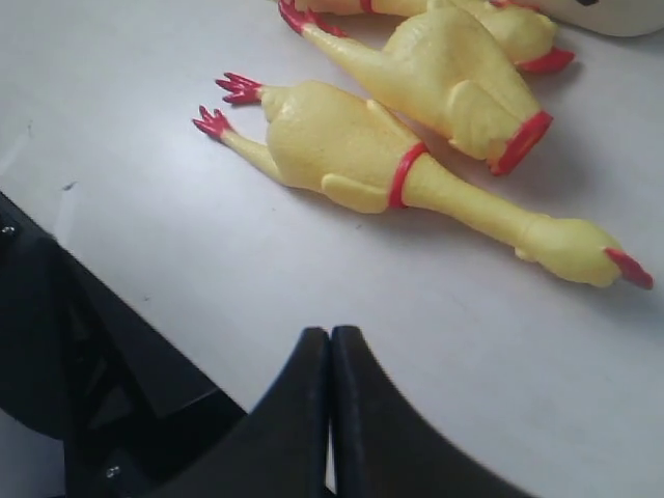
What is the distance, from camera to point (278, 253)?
1.350 feet

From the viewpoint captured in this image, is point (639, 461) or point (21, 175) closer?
point (639, 461)

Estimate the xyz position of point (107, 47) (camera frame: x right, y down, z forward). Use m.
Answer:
(-0.239, -0.195, 0.556)

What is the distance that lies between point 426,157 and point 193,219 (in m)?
0.213

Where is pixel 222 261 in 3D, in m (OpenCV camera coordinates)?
(-0.089, 0.028, 0.424)

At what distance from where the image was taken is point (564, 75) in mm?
389

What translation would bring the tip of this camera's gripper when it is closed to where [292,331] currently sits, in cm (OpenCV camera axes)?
(-2.8, 4.6, 26.6)

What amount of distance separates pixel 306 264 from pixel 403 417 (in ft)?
1.065

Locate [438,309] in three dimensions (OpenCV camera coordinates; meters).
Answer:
(0.076, 0.057, 0.360)

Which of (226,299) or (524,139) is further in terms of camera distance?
(226,299)

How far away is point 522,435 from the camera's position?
0.320 m

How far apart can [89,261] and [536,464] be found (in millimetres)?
392

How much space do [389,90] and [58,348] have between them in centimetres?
38.6

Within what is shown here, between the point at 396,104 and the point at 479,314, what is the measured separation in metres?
0.155

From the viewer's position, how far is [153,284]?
43.7 centimetres

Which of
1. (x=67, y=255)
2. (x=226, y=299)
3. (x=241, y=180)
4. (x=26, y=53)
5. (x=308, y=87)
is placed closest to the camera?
(x=308, y=87)

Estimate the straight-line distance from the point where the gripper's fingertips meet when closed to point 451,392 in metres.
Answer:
0.246

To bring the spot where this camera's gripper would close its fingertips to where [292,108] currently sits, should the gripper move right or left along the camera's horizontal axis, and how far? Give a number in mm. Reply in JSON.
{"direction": "left", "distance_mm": 26}

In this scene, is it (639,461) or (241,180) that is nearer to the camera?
(639,461)

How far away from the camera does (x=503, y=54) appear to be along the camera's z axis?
0.347m

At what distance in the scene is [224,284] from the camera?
1.366ft

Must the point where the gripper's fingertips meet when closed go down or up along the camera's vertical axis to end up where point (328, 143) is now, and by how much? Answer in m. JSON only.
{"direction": "up", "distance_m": 0.090}

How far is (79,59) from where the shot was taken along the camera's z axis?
56.2cm

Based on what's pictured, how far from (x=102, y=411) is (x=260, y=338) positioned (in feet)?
0.910

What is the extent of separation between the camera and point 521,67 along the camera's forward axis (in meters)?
0.378

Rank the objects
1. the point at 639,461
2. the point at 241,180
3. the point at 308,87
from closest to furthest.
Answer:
1. the point at 639,461
2. the point at 308,87
3. the point at 241,180

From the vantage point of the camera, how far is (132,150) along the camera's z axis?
1.622 feet
